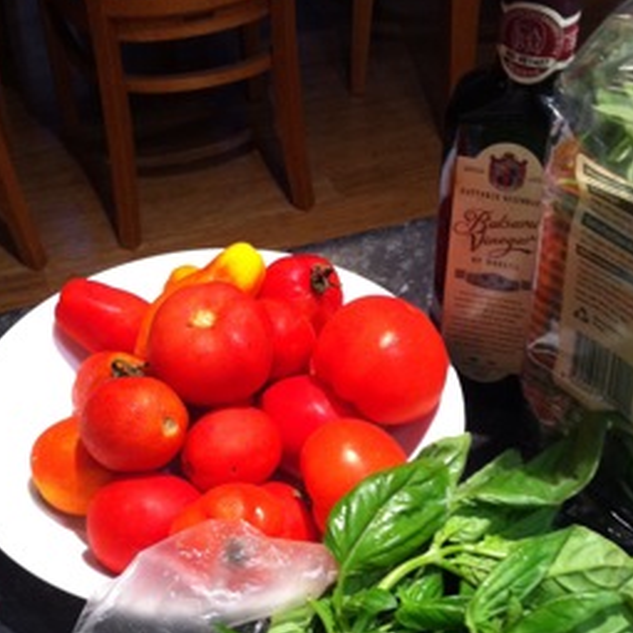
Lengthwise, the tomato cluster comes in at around 20.7 cm.
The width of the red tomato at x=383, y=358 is 6.6 cm.
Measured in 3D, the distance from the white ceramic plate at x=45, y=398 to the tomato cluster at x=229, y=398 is 12.2 cm.
